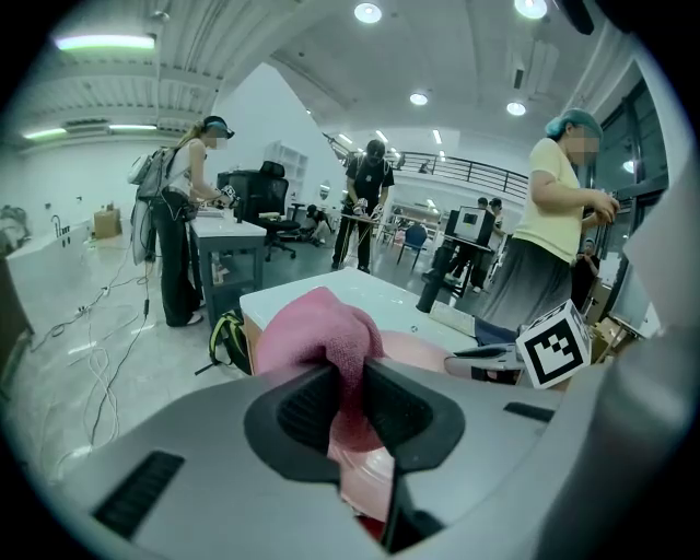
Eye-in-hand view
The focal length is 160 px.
proximity winner the pink cloth near column 323, row 329 vs pixel column 246, row 162 - The pink cloth near column 323, row 329.
d_depth(pixel column 492, row 221, pixel column 316, row 339) - 177.0 cm.
pixel column 316, row 339 → pixel column 490, row 366 length - 22.0 cm.
pixel column 451, row 382 depth (from camera) - 6.4 cm.
distant one of pixel column 295, row 143, pixel column 490, row 366 - Pixel column 295, row 143.
point-to-point distance pixel column 246, row 162–the pink cloth near column 323, row 329 - 345.4 cm.
dist pixel column 296, row 311 to pixel column 451, row 382 - 10.6 cm.
camera depth of pixel column 296, row 311 - 11.8 cm.
